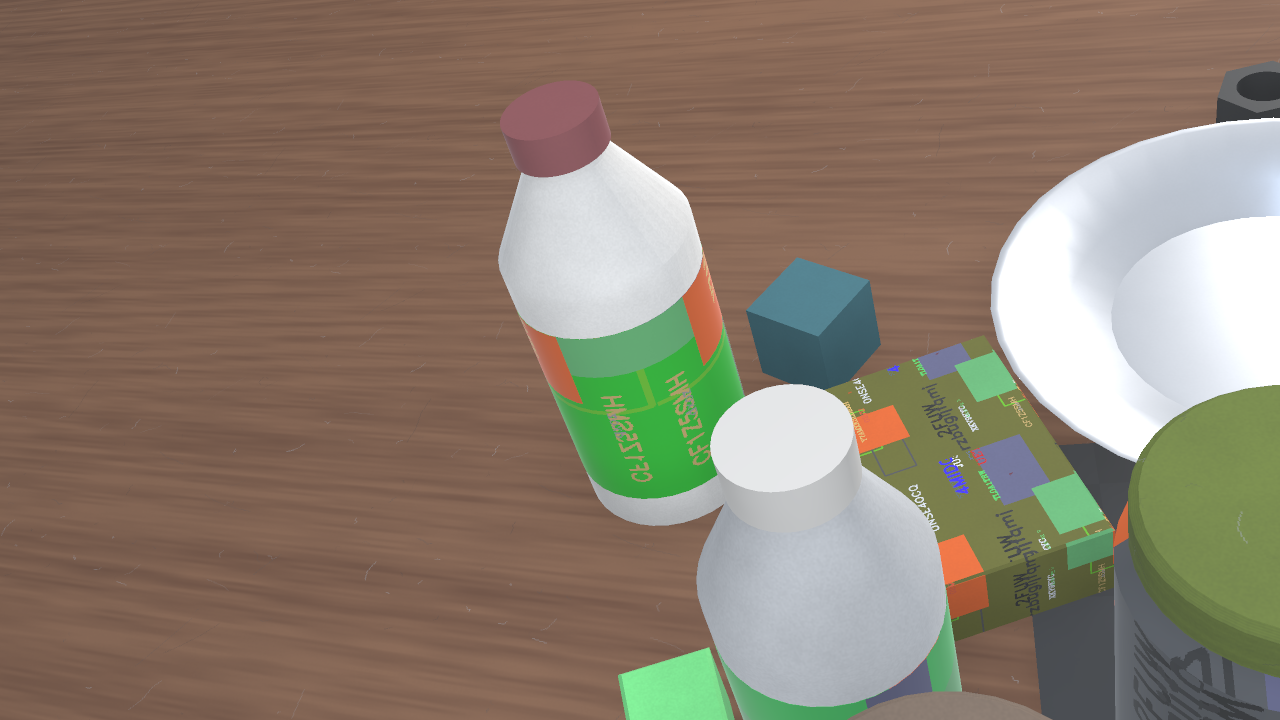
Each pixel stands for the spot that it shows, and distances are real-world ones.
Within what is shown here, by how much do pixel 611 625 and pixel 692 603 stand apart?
0.092ft

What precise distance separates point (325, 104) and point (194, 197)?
0.096m

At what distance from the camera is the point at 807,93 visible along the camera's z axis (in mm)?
620

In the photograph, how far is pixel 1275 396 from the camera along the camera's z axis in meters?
0.266

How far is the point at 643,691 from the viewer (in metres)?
0.361

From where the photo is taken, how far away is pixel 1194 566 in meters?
0.243

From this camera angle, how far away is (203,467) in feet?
1.748

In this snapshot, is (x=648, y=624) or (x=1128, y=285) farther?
(x=1128, y=285)

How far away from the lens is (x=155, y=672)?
1.498 ft

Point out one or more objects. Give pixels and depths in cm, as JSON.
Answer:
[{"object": "cube", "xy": [814, 325], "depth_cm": 45.1}, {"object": "bottle", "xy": [818, 568], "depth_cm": 26.5}]

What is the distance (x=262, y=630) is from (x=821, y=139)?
32.6cm

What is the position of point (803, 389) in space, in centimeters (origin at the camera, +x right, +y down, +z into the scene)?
(3.5, 0.6, 27.0)

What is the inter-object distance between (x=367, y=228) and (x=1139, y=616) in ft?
1.509

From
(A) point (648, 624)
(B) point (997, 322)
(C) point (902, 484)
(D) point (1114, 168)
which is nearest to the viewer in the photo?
(C) point (902, 484)

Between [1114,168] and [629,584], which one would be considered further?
[1114,168]

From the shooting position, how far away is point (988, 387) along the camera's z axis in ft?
1.346

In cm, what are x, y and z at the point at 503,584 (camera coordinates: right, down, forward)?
(-4.8, 7.9, 44.5)

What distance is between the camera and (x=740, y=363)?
495mm
